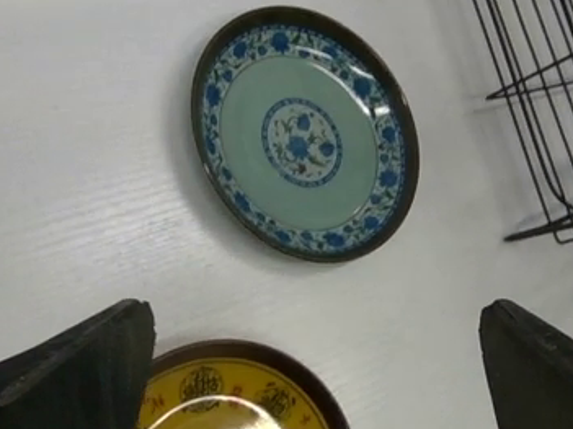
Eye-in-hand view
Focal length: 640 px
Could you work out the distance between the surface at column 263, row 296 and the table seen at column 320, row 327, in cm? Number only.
3.9
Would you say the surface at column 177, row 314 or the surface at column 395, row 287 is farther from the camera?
surface at column 395, row 287
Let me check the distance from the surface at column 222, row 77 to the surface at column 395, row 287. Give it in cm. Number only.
16.0
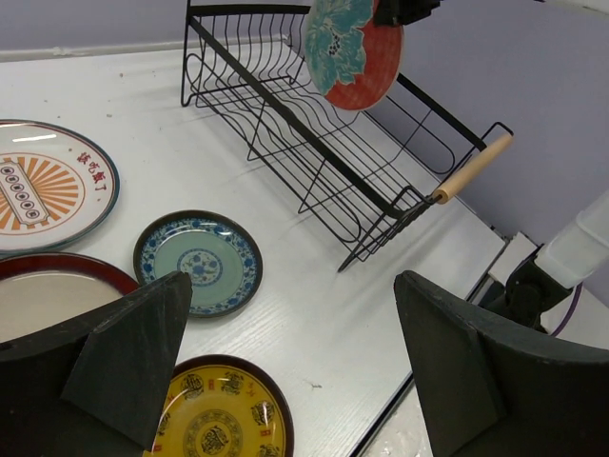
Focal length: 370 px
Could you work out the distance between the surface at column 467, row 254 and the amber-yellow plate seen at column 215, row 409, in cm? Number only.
51.0
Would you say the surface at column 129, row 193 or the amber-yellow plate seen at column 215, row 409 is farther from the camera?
surface at column 129, row 193
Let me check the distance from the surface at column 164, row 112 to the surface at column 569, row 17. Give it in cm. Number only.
67.2
